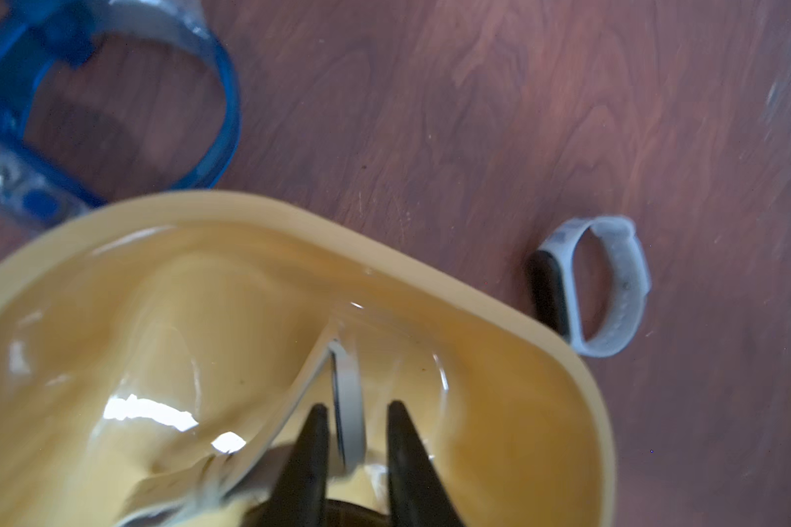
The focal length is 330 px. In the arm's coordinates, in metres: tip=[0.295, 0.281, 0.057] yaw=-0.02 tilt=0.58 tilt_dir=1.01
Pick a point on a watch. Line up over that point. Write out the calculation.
Watch: at (348, 394)
Spot straight below the gripper: (363, 424)
Offset right in the picture ≈ -0.005 m
Offset up in the picture ≈ 0.011 m
Picture right, in the arm's axes = (cos(yaw), sin(yaw)) = (cos(-0.02), sin(-0.02)) = (1.000, -0.020)
Picture up, in the arm's axes = (-sin(yaw), cos(yaw)) = (0.020, 1.000)
Move = offset right × picture right + offset up × picture up = -0.005 × (1.000, -0.020) + 0.011 × (0.020, 1.000) = (-0.005, 0.011) m
New position = tip + move = (0.295, 0.281) + (-0.005, 0.011) = (0.290, 0.292) m
Length of the move = √((-0.005)² + 0.011²) = 0.012 m
Lined up before the move (within 0.02 m)? 0.012 < 0.02, so yes
